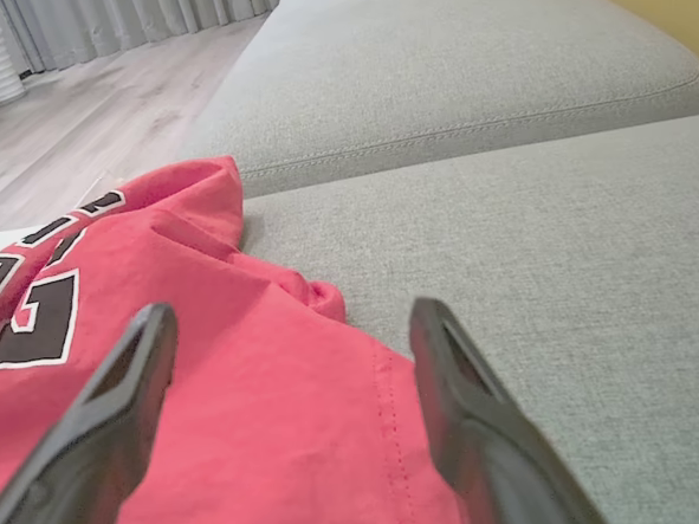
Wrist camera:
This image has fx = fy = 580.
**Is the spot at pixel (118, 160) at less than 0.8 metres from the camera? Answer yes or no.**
no

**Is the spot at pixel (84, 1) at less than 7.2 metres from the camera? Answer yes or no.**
yes

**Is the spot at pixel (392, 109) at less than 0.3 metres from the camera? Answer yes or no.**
no

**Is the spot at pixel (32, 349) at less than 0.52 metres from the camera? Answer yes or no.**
yes

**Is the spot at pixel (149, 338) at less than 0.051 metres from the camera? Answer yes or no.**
no

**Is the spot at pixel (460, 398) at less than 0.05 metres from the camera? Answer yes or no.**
no

